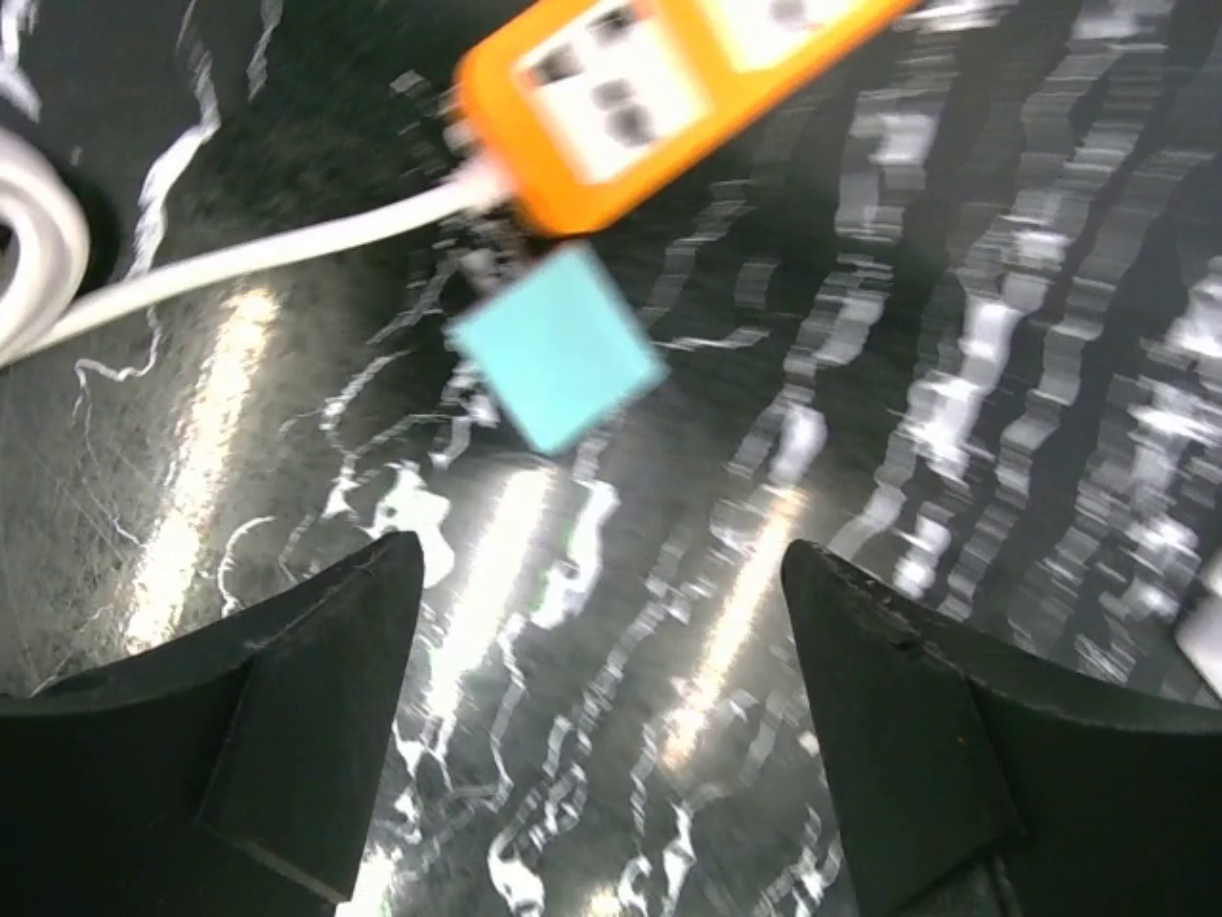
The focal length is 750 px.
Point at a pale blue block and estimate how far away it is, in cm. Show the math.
Position in the image: (558, 344)
Edges: (495, 394), (627, 303)
Size in the image = √((627 - 495)² + (394 - 303)²) = 160 px
Real size ≈ 4.3 cm
Depth = focal length · real size / size in the image = 750 · 4.3 / 160 = 20.2 cm
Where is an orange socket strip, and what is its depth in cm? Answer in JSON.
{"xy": [596, 100], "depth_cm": 18.1}
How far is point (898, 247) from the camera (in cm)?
24.5
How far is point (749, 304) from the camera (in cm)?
23.7
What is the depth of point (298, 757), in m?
0.091
